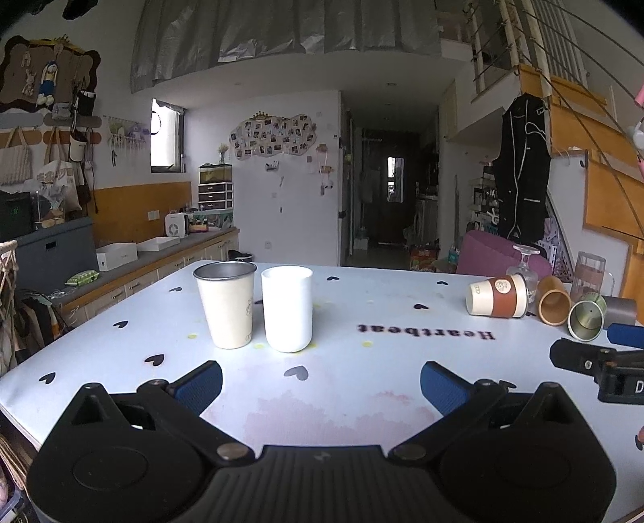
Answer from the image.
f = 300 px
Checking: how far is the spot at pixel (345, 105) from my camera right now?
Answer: ~273.8 cm
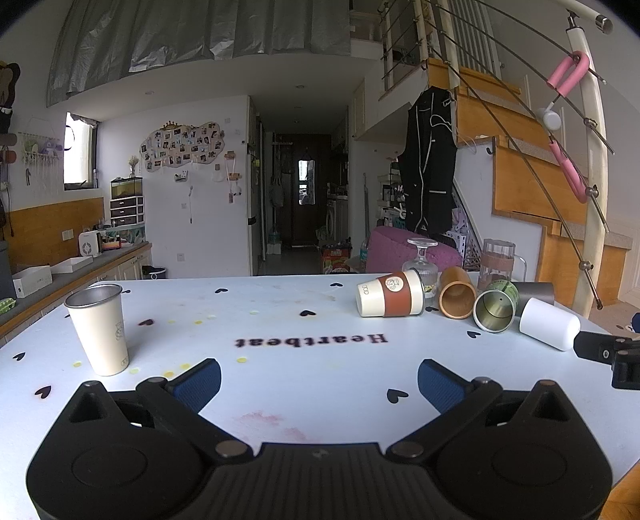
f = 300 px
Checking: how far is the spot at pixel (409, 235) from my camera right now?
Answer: ~128.0 cm
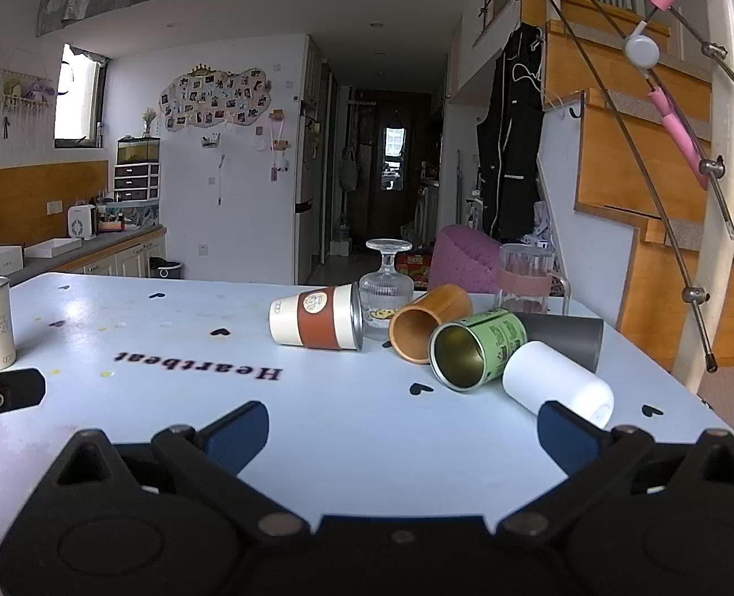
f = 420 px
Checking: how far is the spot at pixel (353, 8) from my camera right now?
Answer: ~198.8 cm
